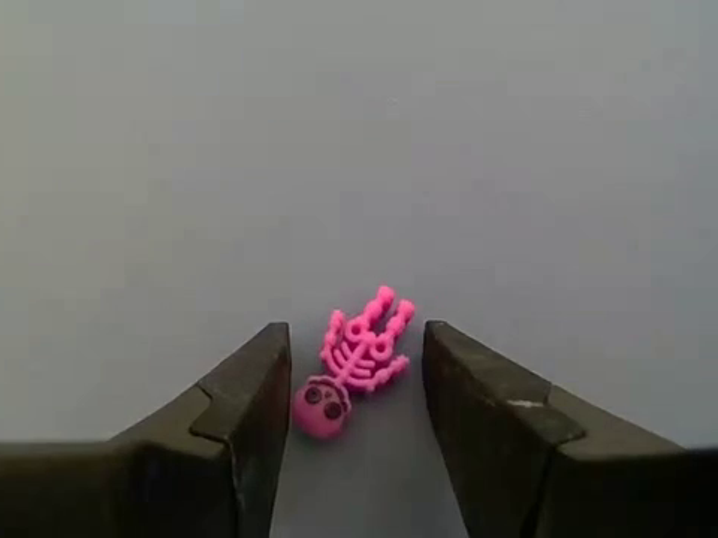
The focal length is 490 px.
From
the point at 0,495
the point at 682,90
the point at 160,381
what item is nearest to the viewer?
the point at 0,495

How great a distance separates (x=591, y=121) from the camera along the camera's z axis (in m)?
0.143

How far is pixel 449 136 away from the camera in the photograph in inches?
5.42

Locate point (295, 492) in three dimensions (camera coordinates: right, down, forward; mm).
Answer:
(-13, 46, 100)

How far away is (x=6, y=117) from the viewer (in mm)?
131

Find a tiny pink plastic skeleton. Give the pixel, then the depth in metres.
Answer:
[356, 360], 0.102 metres

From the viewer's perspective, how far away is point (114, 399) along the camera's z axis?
0.104 meters

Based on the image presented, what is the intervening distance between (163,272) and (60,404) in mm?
37

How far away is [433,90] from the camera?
0.472 feet

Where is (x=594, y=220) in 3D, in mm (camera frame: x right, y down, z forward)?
(60, -12, 130)

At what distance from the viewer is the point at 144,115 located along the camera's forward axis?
0.134 metres

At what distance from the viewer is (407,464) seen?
10.4 cm

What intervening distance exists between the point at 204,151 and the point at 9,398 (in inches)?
3.02

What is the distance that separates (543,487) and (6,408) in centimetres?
10.8

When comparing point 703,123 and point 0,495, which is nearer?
point 0,495

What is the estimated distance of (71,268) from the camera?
115 millimetres

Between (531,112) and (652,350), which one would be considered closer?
(652,350)

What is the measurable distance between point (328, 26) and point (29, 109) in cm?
9.3
